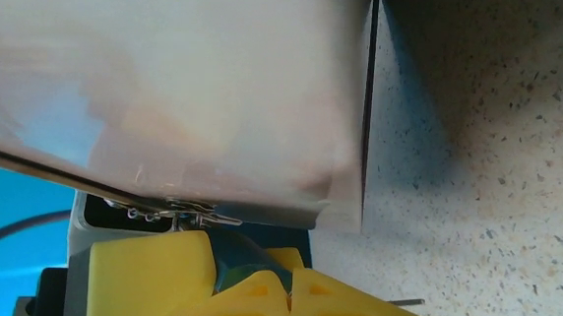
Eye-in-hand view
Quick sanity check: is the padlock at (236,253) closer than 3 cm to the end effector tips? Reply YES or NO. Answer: YES
